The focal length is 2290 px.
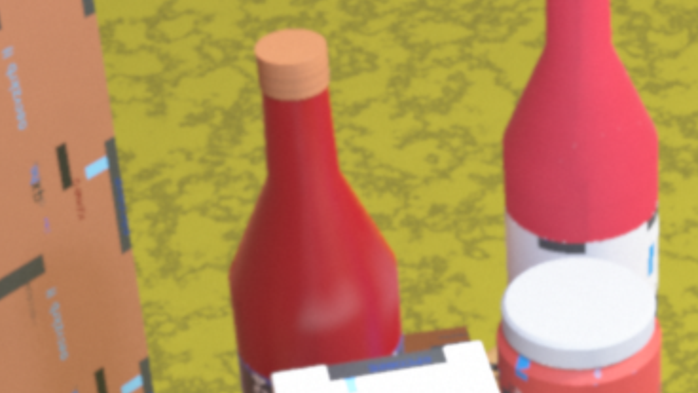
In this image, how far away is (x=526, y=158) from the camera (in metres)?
1.090

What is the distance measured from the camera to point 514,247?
112.7 cm

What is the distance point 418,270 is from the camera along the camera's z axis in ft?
9.721

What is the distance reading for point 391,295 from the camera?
102.3cm
